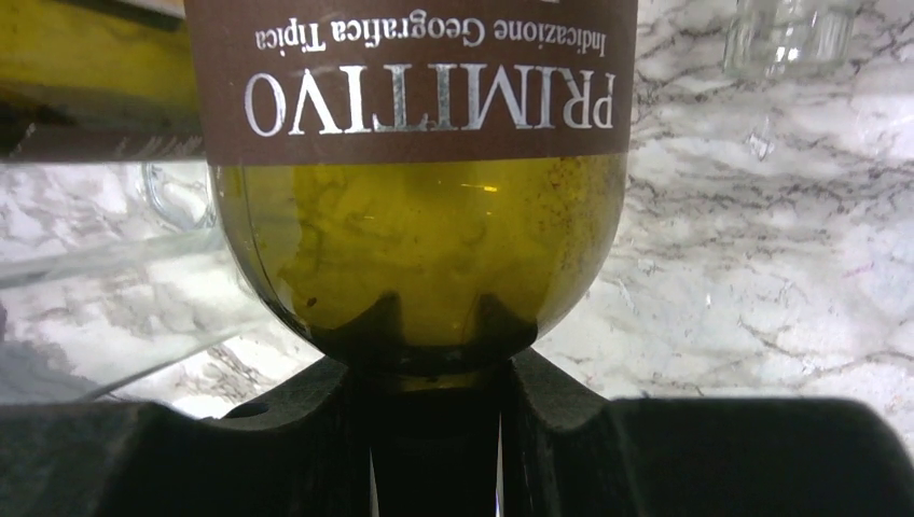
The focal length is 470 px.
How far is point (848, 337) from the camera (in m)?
0.199
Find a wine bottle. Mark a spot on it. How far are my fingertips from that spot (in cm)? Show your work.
Where the fingertips would meet: pixel (443, 321), depth ≈ 14.9 cm
Wine bottle: pixel (417, 128), depth ≈ 6.7 cm
Forward = object depth - fingertip depth = 6.7 - 14.9 = -8.2 cm
Right of the fingertips ≈ -0.1 cm
Down from the fingertips ≈ -3.8 cm
Straight-line distance = √(forward² + right² + down²) = √((-8.2)² + (-0.1)² + (-3.8)²) = 9.0 cm
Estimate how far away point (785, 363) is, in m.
0.210
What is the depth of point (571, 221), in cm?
8.1
